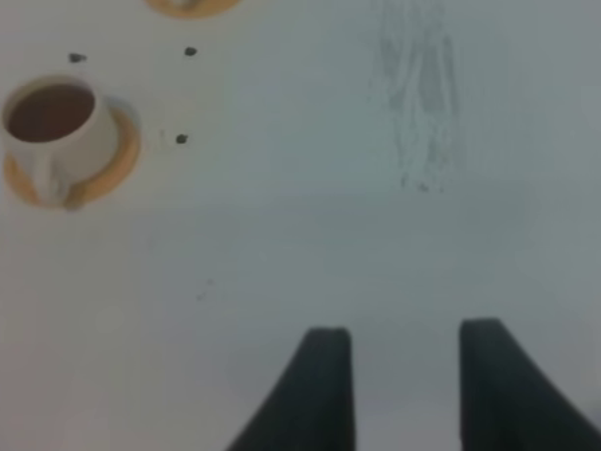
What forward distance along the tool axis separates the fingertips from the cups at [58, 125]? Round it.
About 26 cm, forward only.
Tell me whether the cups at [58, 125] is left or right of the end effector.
left
